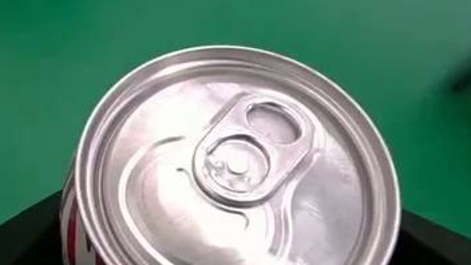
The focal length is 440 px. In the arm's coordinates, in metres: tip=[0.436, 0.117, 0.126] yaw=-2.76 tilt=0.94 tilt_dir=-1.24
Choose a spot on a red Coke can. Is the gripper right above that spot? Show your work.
Red Coke can: pixel (236, 177)
Spot straight below the gripper: (216, 208)
Offset right in the picture ~ -0.001 m
Offset up in the picture ~ -0.008 m (as if seen from straight overhead; perspective puts the point's pixel above the landing spot)
Picture right, in the arm's axes = (cos(yaw), sin(yaw)) = (cos(-2.76), sin(-2.76)) = (-0.928, -0.372)
Picture up, in the arm's axes = (-sin(yaw), cos(yaw)) = (0.372, -0.928)
Move = offset right * picture right + offset up * picture up = -0.001 * (-0.928, -0.372) + (-0.008) * (0.372, -0.928) = (-0.002, 0.008) m
New position = tip + move = (0.436, 0.117) + (-0.002, 0.008) = (0.434, 0.125) m
Length of the move = sqrt((-0.002)**2 + 0.008**2) = 0.008 m
Lined up (within 0.02 m)? 0.008 < 0.02, so yes
